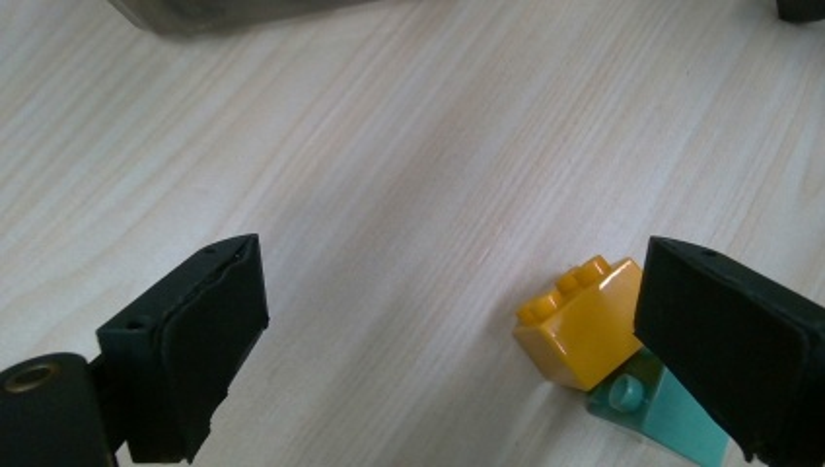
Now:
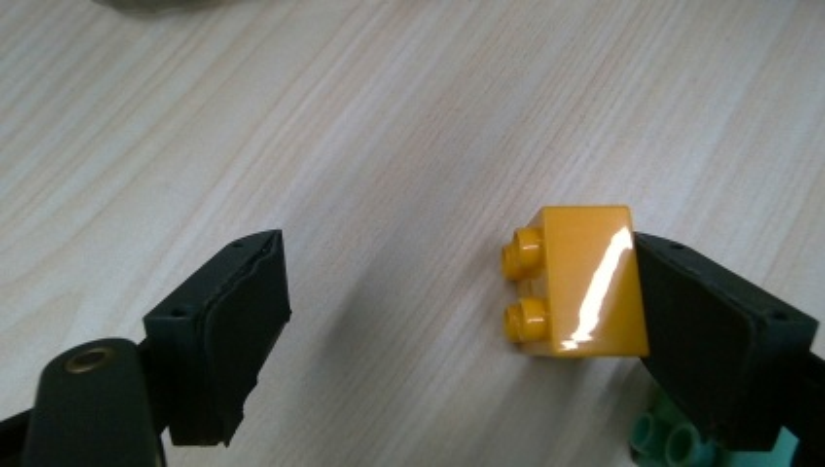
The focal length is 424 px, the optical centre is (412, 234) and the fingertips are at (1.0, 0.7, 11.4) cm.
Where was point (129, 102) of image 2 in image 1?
[168, 117]
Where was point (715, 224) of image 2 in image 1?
[673, 231]
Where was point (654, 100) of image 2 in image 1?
[626, 124]
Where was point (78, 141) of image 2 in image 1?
[124, 151]
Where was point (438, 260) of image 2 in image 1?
[442, 258]
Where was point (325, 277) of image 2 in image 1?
[346, 273]
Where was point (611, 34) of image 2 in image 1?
[591, 65]
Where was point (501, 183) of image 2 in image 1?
[495, 194]
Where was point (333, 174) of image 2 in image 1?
[351, 183]
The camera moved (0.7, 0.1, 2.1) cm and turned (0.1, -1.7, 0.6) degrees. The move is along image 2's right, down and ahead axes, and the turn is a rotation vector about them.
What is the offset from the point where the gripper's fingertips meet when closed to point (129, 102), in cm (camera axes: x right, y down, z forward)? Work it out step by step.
Match in image 1: (168, 117)
Lens distortion: small
With the camera's turn undone = (168, 117) rotated by (-0.1, 1.7, -0.6) degrees = (183, 122)
Disparity in x = 183 − 129 = 54 px
Pixels from centre = 183 − 412 = -229 px
Depth = (focal length × move right − pixels from centre × move ahead) / disparity = (424 × 0.7 − (-229) × 2.1) / 54 = (296.8 − (-480.9)) / 54 = 777.7 / 54 = 14.4 cm
Right of the camera = (x − centre x) × depth / focal length = (129 − 412) × 14.4 / 424 = -9.6 cm
Down from the camera = (y − centre y) × depth / focal length = (102 − 234) × 14.4 / 424 = -4.5 cm
Offset = (right, down, depth) − fingertips = (-9.6, -4.5, 14.4) − (1.0, 0.7, 11.4) = (-10.6, -5.2, 3.0) cm
Would closing now pinch that exact spot? no
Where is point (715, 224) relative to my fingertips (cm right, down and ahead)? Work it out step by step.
Match in image 1: (673, 231)
Lens distortion: small
With the camera's turn undone = (673, 231) rotated by (-0.1, 1.7, -0.6) degrees = (691, 229)
Disparity in x = 691 − 715 = -24 px
Pixels from centre = 691 − 412 = 279 px
Depth = (focal length × move right − pixels from centre × move ahead) / disparity = (424 × 0.7 − 279 × 2.1) / (-24) = (296.8 − 585.9) / (-24) = -289.1 / (-24) = 12.0 cm
Right of the camera = (x − centre x) × depth / focal length = (715 − 412) × 12.0 / 424 = 8.6 cm
Down from the camera = (y − centre y) × depth / focal length = (224 − 234) × 12.0 / 424 = -0.3 cm
Offset = (right, down, depth) − fingertips = (8.6, -0.3, 12.0) − (1.0, 0.7, 11.4) = (7.6, -1.0, 0.6) cm
Would closing now pinch that exact spot? no
